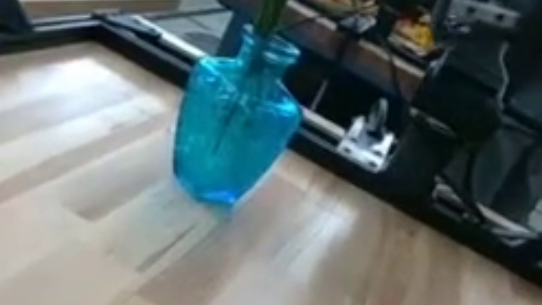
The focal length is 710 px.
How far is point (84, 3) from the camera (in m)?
0.868
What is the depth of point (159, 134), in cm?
61.0
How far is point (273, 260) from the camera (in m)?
0.510
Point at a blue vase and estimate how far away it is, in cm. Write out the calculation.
Pixel: (242, 117)
Edge pixels: (208, 201), (266, 40)
Size in the image = √((266 − 208)² + (201 − 40)²) = 171 px
Physical size ≈ 12.5 cm
Depth = focal length × physical size ÷ size in the image = 710 × 12.5 ÷ 171 = 51.9 cm
